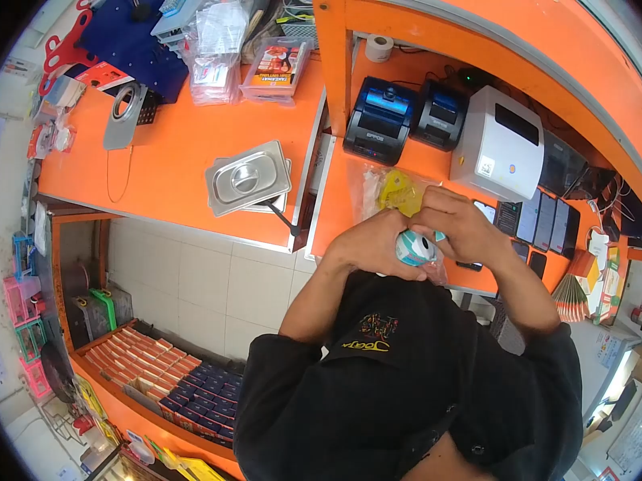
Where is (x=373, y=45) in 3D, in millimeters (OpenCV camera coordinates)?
(122, -490, 462)

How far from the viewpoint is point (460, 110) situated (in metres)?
0.443

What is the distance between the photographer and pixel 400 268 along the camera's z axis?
0.300 m

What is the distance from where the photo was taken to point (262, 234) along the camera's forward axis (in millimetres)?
899

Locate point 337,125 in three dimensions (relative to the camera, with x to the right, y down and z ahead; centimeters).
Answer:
(3.6, -27.5, 54.3)

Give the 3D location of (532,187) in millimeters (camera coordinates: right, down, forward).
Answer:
(444, -118, 369)

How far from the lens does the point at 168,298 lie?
4.821 feet

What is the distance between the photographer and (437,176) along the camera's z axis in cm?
52.5

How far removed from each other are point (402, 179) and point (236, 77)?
48.7 cm

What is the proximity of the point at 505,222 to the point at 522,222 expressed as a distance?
6.2 cm

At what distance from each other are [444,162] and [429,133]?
0.274 ft

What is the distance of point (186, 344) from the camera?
147.0 cm

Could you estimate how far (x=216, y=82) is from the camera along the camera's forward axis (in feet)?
1.572

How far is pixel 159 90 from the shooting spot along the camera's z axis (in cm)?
52.9

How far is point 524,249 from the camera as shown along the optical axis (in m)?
0.509
